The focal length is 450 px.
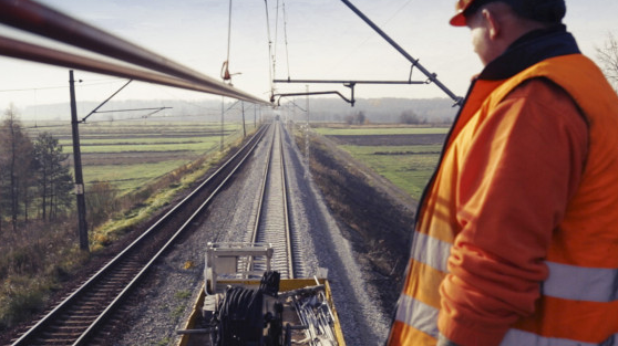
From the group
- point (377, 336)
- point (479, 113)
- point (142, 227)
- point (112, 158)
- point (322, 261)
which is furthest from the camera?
point (112, 158)

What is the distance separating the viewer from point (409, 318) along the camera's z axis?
1622mm

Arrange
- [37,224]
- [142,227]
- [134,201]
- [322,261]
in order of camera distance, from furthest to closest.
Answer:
[37,224]
[134,201]
[142,227]
[322,261]

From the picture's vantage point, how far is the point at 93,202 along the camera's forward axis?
32.0m

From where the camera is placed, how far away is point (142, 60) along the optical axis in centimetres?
162

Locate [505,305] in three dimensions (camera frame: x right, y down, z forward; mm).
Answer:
(522, 354, 1264)

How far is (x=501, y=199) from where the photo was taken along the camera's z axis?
4.07 feet

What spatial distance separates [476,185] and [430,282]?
16.4 inches

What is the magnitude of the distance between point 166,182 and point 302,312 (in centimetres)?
2480

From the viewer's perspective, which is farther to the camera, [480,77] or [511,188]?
[480,77]

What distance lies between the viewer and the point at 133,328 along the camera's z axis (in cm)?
881

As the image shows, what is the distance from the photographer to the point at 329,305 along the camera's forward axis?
722 cm

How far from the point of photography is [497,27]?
156 centimetres

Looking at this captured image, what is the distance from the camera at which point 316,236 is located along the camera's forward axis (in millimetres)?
15546

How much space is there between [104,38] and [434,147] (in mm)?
67503

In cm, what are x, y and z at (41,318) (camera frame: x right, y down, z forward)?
(-548, 300, 906)

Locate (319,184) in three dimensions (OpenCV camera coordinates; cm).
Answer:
(58, 64, 2699)

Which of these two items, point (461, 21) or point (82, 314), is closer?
point (461, 21)

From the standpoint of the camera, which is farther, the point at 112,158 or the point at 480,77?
the point at 112,158

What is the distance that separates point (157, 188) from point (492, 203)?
28.5 meters

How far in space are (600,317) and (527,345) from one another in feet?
0.69

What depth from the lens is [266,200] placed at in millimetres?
20872

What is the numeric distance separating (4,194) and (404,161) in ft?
132
